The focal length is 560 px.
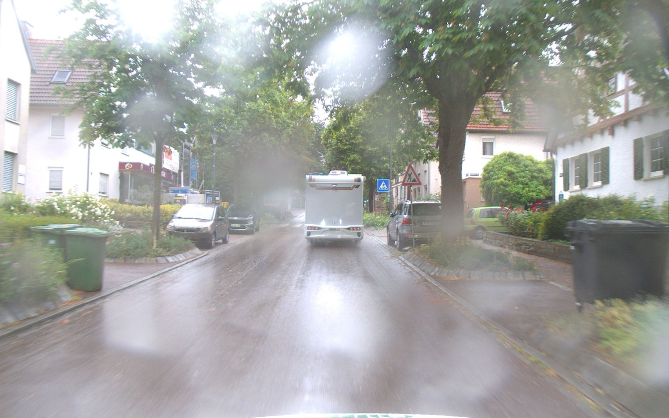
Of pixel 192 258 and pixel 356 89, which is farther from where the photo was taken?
pixel 356 89

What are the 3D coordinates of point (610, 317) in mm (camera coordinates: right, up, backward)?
(3226, -1267, -6704)

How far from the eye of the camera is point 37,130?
95.5 feet

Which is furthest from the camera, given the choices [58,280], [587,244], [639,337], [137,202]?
[137,202]

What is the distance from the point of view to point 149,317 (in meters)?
7.86

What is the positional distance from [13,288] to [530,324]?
269 inches

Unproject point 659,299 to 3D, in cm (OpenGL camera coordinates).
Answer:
(393, -109, -691)

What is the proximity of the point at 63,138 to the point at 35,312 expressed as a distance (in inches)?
966

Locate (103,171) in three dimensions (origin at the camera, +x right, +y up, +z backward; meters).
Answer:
(-13.21, 1.82, -31.45)

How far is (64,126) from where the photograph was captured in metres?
29.4

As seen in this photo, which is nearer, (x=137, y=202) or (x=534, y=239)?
(x=534, y=239)

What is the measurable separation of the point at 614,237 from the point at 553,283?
4253mm

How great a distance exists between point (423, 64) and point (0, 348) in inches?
318

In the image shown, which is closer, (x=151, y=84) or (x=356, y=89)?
(x=151, y=84)

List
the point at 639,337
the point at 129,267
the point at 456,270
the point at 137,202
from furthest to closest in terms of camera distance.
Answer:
the point at 137,202, the point at 129,267, the point at 456,270, the point at 639,337

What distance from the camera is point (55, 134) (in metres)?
29.3

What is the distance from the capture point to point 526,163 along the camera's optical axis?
29396 millimetres

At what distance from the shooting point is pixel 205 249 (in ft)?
65.7

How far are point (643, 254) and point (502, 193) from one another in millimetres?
21672

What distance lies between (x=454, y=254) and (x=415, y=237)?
5.98 metres

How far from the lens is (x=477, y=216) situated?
26.6 meters

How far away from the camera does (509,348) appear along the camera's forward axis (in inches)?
248

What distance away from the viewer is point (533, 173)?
95.4 ft
